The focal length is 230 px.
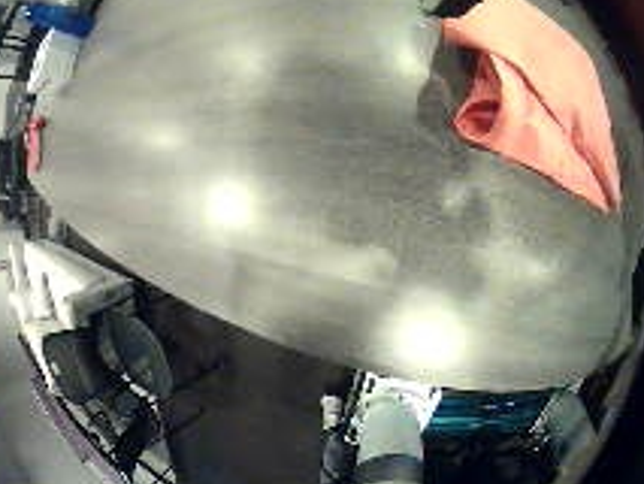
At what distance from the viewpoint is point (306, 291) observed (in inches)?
9.63

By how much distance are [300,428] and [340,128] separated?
1.698 m

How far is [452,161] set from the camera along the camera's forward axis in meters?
0.204

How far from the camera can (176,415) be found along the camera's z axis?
58.48 inches

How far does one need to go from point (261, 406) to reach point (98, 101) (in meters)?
1.742

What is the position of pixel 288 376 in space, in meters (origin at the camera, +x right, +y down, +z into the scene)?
(-0.155, 0.784, 1.196)

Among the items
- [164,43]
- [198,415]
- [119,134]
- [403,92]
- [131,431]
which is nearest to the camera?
[403,92]

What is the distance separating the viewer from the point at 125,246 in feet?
0.937

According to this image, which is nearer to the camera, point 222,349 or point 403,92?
point 403,92

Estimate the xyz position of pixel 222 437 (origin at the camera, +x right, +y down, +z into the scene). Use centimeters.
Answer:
(-71.7, 169.1, 141.4)

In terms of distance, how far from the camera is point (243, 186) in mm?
238

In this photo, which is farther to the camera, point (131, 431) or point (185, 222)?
point (131, 431)

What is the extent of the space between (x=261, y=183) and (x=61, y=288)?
1782mm

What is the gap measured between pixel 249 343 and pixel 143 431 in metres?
0.880

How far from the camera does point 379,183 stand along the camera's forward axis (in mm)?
218

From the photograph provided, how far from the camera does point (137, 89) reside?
241 millimetres

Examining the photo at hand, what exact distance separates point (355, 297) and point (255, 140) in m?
0.200

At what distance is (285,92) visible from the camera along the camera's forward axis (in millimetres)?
216

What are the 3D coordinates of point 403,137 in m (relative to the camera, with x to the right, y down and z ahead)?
(0.082, -0.097, 0.208)

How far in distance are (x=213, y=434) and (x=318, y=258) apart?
2.220 metres

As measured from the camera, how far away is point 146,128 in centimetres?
24.8

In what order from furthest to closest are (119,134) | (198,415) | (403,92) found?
1. (198,415)
2. (119,134)
3. (403,92)

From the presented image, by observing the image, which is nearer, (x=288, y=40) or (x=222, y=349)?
(x=288, y=40)
